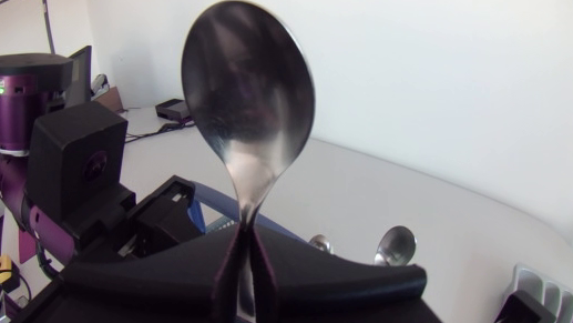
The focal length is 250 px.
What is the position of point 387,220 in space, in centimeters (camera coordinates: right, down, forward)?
(21.2, 12.0, 48.6)

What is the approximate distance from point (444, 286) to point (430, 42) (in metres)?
0.507

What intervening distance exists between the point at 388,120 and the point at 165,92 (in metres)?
1.187

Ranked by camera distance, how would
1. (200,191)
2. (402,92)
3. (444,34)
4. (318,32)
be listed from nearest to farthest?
(200,191) < (444,34) < (402,92) < (318,32)

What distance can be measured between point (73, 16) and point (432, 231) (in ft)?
9.910

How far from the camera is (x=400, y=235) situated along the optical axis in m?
0.226

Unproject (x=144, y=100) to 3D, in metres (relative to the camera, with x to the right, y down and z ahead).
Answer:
(-0.962, -0.428, 1.500)

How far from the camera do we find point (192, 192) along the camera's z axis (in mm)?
179

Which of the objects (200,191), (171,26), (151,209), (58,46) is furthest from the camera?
(58,46)

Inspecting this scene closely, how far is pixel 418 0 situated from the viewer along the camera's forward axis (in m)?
0.441

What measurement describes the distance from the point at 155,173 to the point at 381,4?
0.769 meters

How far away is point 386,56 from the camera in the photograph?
561 millimetres

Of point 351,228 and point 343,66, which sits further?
point 343,66

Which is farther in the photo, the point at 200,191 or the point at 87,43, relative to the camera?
the point at 87,43

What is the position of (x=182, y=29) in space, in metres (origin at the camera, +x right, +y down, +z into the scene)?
(-0.450, -0.603, 0.956)

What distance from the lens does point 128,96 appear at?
1.678 m

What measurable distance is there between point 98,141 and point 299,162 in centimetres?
61.0

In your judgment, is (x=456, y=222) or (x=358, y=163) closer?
(x=456, y=222)

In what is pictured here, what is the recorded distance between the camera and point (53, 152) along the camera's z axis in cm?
6.8

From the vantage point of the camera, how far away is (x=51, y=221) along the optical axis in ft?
0.278

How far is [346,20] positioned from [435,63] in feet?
0.823

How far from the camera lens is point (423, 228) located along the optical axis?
45.5cm

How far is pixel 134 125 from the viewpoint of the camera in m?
1.020
